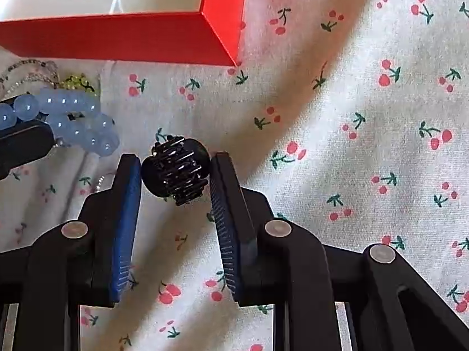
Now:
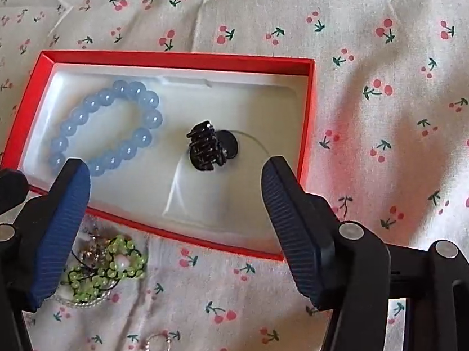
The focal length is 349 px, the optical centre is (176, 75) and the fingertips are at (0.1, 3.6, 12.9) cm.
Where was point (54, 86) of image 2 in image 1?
out of view
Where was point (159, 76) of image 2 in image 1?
out of view
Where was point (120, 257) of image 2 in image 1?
[74, 93]
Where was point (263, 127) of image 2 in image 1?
out of view
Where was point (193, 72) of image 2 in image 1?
out of view
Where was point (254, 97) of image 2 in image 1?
out of view
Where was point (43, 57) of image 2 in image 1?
out of view
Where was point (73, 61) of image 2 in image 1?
out of view
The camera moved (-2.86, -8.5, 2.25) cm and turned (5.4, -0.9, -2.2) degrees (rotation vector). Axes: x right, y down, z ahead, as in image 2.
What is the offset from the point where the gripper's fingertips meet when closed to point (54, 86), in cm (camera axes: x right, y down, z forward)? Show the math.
Same point in image 1: out of view, so can't triangulate
Depth by eye ≈ 23.2 cm
Right of the camera ≈ -8.5 cm
Down from the camera ≈ 0.8 cm
From the fingertips = (right, down, depth) − fingertips = (-8.5, 0.8, 23.2) − (0.1, 3.6, 12.9) = (-8.6, -2.8, 10.3) cm
If I closed now, would that point be between the fingertips? no
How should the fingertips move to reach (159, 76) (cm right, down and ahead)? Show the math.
Same point in image 1: out of view, so can't triangulate
Depth by eye ≈ 19.8 cm
Right of the camera = (x − centre x) × depth / focal length = (159 − 176) × 19.8 / 349 = -1.0 cm
Down from the camera = (y − centre y) × depth / focal length = (76 − 75) × 19.8 / 349 = 0.1 cm
From the fingertips = (right, down, depth) − fingertips = (-1.0, 0.1, 19.8) − (0.1, 3.6, 12.9) = (-1.1, -3.5, 6.9) cm
If I closed now, would that point be between the fingertips? no
